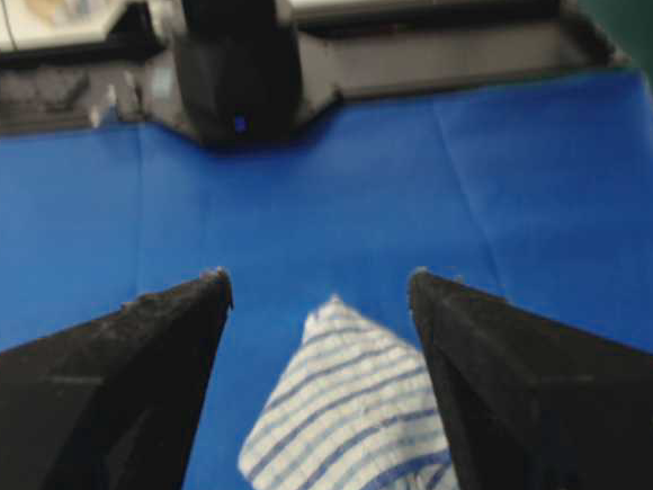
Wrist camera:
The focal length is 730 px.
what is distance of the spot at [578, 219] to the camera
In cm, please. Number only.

59.2

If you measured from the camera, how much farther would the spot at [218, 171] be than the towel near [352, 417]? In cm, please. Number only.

24.4

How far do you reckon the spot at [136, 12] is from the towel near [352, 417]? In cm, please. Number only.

59.3

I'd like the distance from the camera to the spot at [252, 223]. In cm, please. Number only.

60.6

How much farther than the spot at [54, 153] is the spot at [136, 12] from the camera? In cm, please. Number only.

13.8

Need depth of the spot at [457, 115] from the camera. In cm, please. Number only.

69.9

